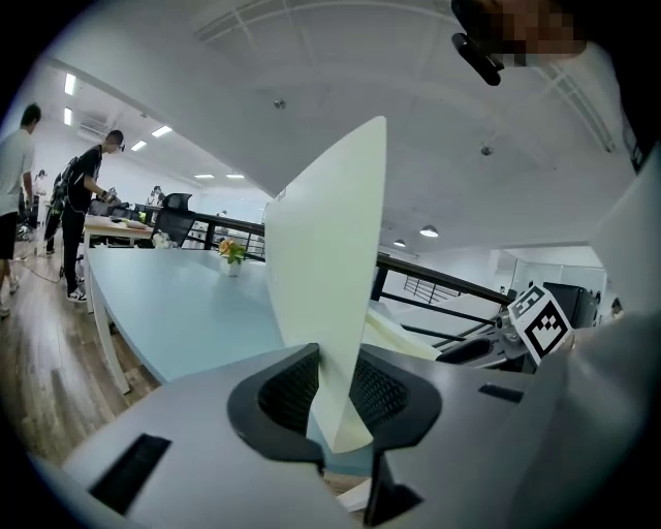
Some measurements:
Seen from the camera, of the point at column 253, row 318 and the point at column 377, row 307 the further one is the point at column 377, row 307.
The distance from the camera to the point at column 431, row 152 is 2.04 meters.
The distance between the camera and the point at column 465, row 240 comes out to 3.63 meters.
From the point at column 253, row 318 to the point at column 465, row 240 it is 5.33 meters.
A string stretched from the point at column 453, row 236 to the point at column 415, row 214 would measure 1.35 meters.
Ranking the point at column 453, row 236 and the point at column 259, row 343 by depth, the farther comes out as the point at column 453, row 236.
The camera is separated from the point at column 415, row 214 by 4.08 meters.
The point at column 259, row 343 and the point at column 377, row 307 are 0.61 meters apart.
